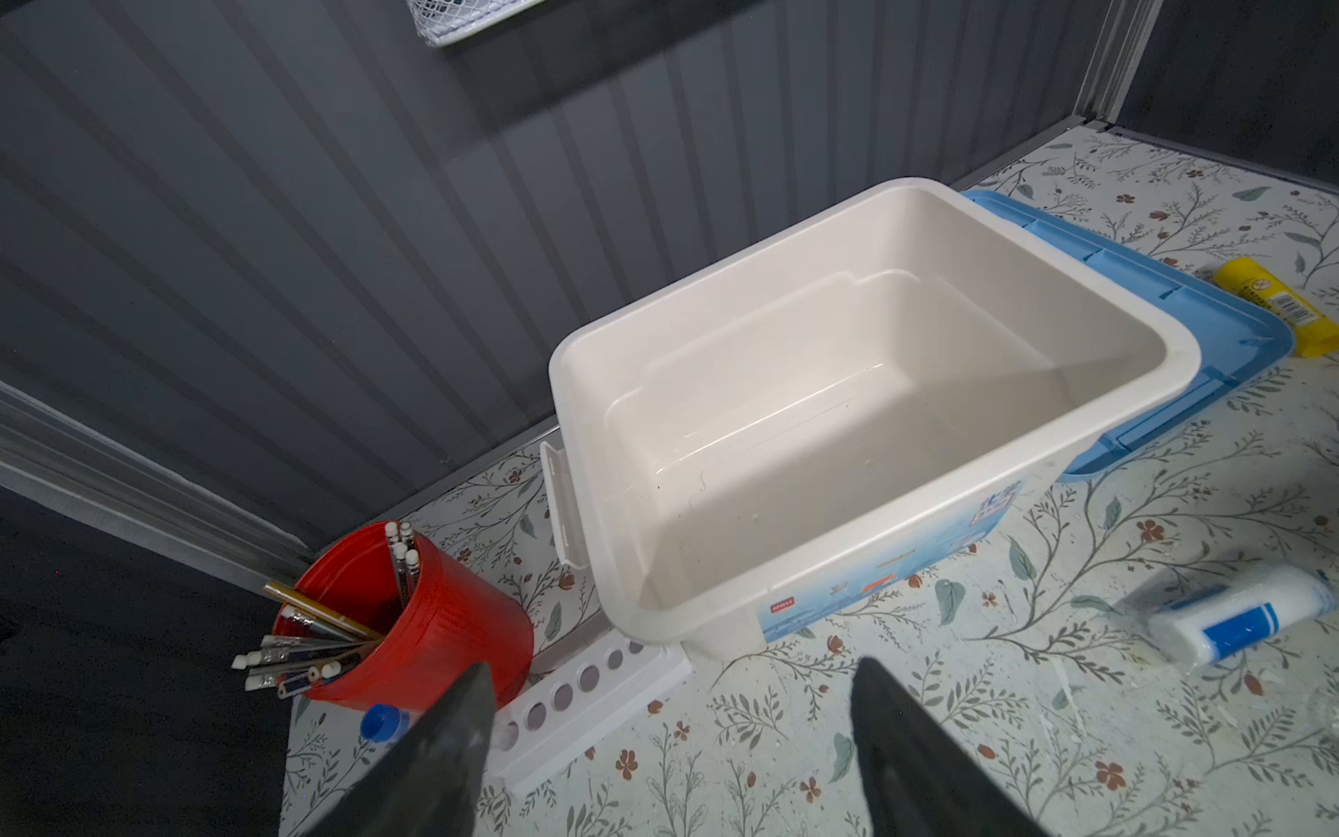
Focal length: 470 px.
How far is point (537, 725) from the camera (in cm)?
33.6
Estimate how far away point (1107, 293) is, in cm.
26.1
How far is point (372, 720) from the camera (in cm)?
24.2
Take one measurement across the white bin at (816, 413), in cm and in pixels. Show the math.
Actual size ~ 34.9 cm
Edge pixels: (561, 540), (1104, 278)
Apparent size = sqrt((1104 - 561)**2 + (540 - 278)**2) = 603 px
